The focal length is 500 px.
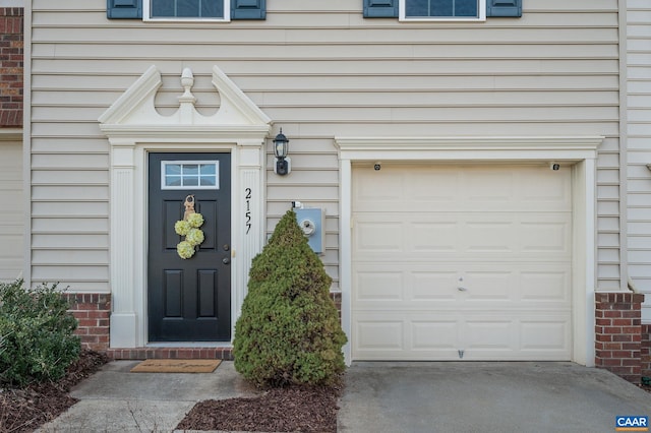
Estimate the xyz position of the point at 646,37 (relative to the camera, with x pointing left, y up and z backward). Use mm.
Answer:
(-3588, 2007, -5574)

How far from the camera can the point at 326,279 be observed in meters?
4.56

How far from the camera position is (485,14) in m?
5.30

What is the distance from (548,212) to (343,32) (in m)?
2.98

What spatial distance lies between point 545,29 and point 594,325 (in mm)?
3171

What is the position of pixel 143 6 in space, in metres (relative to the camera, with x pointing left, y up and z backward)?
(1.94, 2.24, -5.32)

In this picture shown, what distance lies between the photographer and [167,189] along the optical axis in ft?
17.7

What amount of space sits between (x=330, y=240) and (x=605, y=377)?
303 cm

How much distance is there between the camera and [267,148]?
5.33 m

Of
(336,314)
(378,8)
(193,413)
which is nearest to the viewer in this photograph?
(193,413)

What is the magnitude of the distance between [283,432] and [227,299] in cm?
208

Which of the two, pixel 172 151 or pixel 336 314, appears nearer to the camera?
pixel 336 314

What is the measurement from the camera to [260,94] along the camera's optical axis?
17.5ft

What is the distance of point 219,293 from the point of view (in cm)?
536

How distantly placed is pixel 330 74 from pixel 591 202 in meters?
3.08

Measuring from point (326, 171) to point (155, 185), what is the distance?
1855 mm

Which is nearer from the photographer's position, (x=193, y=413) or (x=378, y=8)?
(x=193, y=413)

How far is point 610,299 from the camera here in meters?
5.15

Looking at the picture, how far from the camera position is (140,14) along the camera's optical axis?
5.30 meters

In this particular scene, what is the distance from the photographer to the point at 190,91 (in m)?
5.34

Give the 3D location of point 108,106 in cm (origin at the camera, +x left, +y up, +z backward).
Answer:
(233, 118, -535)

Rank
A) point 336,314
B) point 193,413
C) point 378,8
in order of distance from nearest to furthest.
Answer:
point 193,413 → point 336,314 → point 378,8
